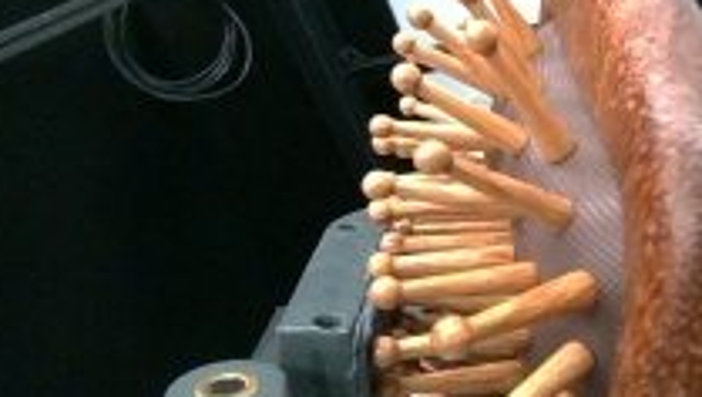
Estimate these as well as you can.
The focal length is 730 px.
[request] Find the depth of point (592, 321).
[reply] 8.0 cm
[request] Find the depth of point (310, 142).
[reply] 164.1 cm
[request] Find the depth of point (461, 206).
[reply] 10.0 cm
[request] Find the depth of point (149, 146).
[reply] 146.0 cm
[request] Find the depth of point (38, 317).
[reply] 133.4 cm
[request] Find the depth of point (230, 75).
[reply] 152.9 cm
